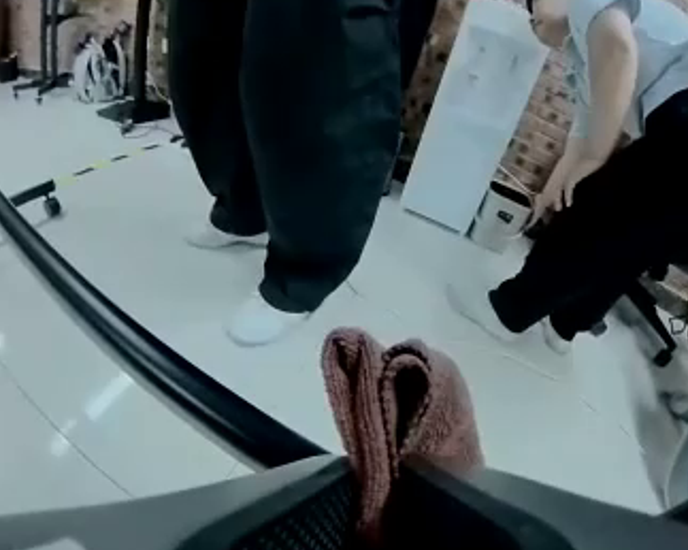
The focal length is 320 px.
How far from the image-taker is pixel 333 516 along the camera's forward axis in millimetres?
82

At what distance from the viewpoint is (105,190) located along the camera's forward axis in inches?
37.44

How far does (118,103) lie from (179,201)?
136.2 cm

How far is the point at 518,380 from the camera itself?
2.124 feet

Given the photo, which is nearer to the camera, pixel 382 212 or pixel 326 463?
pixel 326 463

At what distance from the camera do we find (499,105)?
939 millimetres

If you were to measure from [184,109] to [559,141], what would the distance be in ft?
4.653

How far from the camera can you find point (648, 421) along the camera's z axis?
0.590 metres

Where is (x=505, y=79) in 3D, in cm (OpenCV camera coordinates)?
(50.8, -65.2, 89.4)

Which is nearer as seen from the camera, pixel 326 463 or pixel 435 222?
pixel 326 463

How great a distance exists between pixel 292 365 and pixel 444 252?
2.229 ft

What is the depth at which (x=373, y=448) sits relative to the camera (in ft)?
0.297

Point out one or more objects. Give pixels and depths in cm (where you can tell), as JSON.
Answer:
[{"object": "black bar", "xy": [96, 329]}, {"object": "water dispenser", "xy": [456, 116]}, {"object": "folded cloth", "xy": [388, 406], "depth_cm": 9.5}]

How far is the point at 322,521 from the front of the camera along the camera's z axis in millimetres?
77

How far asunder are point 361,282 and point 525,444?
1.753 feet

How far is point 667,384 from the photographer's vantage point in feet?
2.344

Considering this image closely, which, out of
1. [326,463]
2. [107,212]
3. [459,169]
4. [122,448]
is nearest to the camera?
[326,463]

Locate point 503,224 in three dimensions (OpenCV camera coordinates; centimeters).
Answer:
(59.6, -19.9, 111.3)
